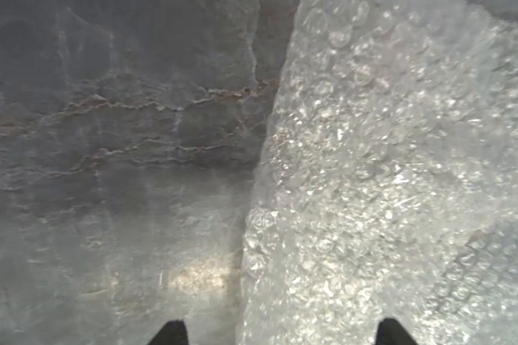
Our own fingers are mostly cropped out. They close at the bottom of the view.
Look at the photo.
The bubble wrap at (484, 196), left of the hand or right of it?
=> right
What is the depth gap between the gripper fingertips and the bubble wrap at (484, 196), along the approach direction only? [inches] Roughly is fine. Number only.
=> 3
